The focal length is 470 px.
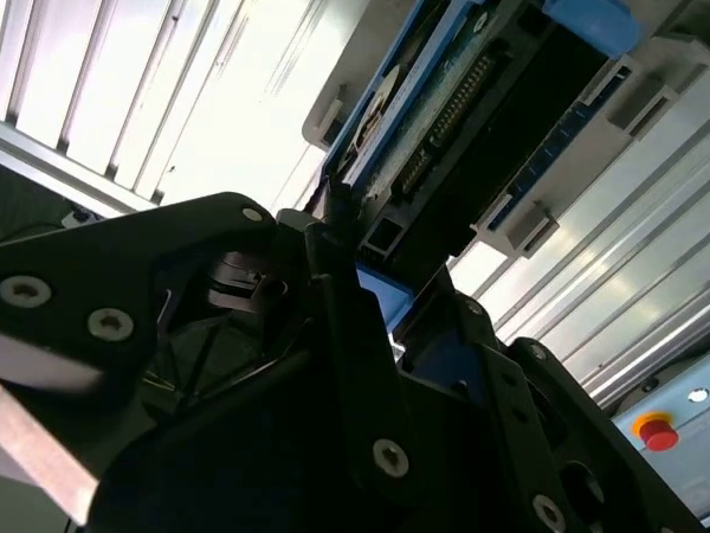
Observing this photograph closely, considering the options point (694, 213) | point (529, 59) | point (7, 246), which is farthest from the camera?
point (694, 213)

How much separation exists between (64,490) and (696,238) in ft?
1.523

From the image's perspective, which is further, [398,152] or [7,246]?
[398,152]

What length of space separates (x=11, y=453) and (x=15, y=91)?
0.381 m

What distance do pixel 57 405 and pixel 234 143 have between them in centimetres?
32.2

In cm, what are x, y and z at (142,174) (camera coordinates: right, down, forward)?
(-17.2, -7.4, 37.4)

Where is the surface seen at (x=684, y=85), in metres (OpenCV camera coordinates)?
(0.230, -0.126, 0.327)

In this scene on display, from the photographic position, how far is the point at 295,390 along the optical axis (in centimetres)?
7.8

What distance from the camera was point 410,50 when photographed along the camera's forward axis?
0.172 meters

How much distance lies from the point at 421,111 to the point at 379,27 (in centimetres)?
21.7

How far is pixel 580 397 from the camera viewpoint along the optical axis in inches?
4.31

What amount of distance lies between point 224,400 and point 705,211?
43.6 cm

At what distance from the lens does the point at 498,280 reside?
419 mm

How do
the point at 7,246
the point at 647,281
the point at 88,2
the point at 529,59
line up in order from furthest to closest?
the point at 647,281 > the point at 88,2 > the point at 529,59 > the point at 7,246

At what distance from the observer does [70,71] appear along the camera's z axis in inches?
13.08

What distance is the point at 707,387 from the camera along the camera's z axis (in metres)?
0.426

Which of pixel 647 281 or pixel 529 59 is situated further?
pixel 647 281

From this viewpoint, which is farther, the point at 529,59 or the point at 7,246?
the point at 529,59

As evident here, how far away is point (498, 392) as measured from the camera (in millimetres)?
91

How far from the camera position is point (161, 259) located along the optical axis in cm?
8.4

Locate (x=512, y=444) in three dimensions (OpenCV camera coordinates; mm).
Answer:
(26, 30, 79)

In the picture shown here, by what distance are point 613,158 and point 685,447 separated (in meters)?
0.318

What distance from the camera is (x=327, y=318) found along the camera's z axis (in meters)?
0.086
